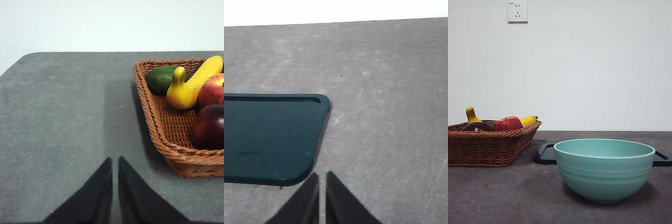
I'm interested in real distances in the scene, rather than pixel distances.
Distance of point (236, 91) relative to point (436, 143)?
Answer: 0.301 metres
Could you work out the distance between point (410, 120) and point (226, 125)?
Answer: 0.231 metres
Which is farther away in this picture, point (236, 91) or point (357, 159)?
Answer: point (236, 91)
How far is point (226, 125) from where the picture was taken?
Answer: 0.360 metres
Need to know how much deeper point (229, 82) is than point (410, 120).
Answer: 0.123 metres
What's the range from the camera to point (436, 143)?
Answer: 0.315 metres
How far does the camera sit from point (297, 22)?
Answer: 0.714 metres
